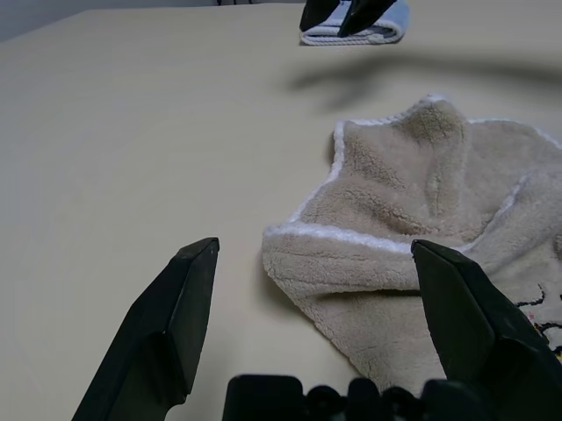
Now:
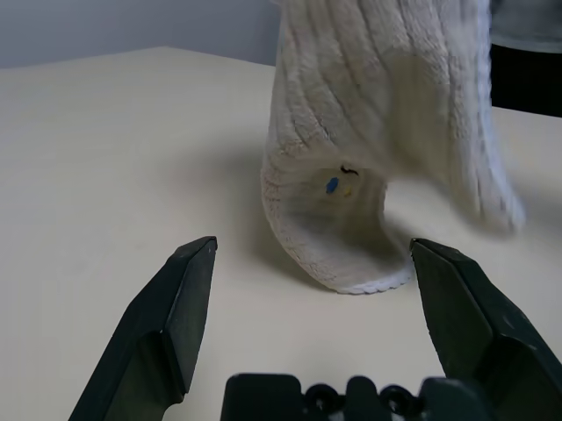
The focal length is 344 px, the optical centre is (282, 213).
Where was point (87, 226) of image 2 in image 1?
[50, 197]
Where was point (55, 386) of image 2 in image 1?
[58, 334]
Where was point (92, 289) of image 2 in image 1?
[70, 250]
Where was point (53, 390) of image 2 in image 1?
[57, 338]
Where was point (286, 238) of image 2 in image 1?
moved
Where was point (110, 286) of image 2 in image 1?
[86, 243]
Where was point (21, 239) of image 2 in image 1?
out of view
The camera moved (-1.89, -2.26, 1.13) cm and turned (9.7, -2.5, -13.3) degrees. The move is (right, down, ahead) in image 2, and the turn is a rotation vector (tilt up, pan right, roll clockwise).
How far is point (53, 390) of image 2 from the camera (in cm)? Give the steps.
In image 1: (57, 338)
Lens distortion: too large to triangulate
Estimated depth ~ 19.7 cm
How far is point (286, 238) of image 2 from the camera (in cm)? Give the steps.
In image 1: it moved, so can't triangulate
Estimated depth ~ 23.9 cm
